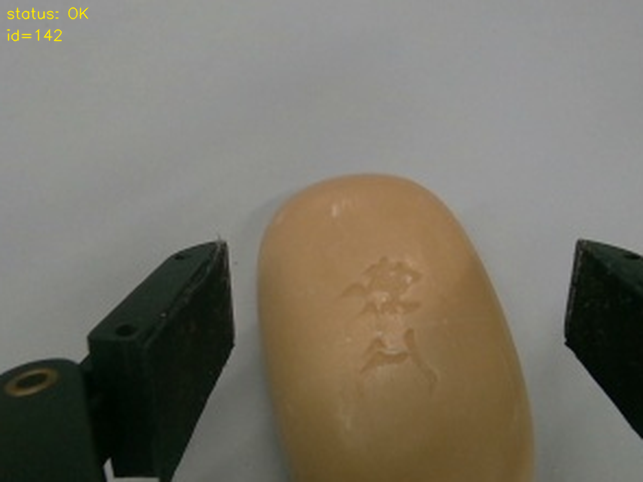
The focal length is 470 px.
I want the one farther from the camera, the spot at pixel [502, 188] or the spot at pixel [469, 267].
The more distant is the spot at pixel [502, 188].

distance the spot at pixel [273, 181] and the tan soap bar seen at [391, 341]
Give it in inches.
I get 2.7 inches.

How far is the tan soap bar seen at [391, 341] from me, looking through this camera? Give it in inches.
Looks like 4.0 inches.

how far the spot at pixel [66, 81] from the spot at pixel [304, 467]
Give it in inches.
Somewhere around 5.9 inches.

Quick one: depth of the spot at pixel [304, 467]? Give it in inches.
I'd say 3.8 inches.

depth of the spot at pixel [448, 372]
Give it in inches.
3.9 inches from the camera.

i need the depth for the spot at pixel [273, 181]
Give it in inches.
I'd estimate 5.9 inches.

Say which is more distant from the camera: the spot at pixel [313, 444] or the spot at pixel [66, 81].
The spot at pixel [66, 81], by depth.

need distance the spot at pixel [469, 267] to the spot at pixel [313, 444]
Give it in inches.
My estimate is 2.1 inches.

